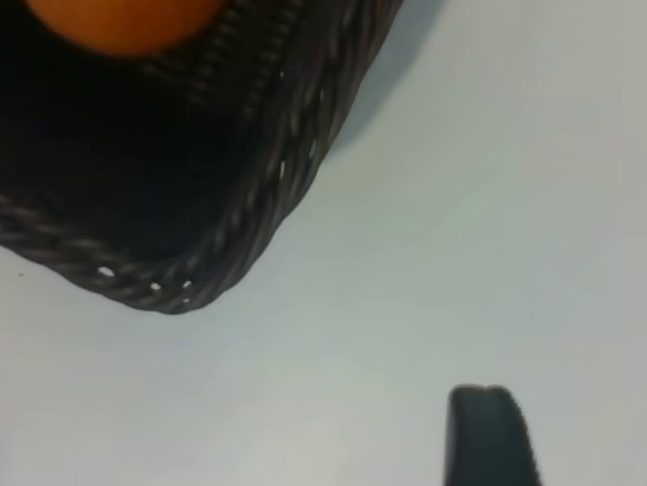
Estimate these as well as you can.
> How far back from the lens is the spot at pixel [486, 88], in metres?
Maybe 0.283m.
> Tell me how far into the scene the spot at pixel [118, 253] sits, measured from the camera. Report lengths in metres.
It's about 0.219m away.
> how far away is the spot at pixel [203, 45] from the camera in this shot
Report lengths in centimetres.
It's roughly 27.9cm from the lens.
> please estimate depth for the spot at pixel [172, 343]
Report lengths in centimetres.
Approximately 29.6cm.
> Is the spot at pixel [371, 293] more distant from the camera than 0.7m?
no
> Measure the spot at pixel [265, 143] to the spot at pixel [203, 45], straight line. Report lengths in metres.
That's roughly 0.074m.
